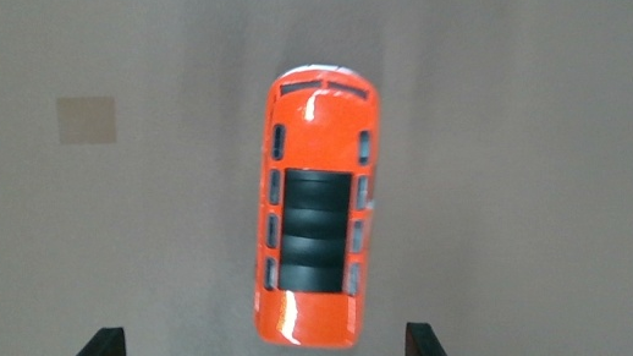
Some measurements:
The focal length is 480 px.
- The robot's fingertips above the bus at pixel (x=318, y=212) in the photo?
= no
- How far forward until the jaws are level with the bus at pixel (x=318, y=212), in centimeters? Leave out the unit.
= 2.9
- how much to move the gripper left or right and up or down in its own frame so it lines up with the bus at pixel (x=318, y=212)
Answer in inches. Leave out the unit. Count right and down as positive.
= [0.7, -1.5]
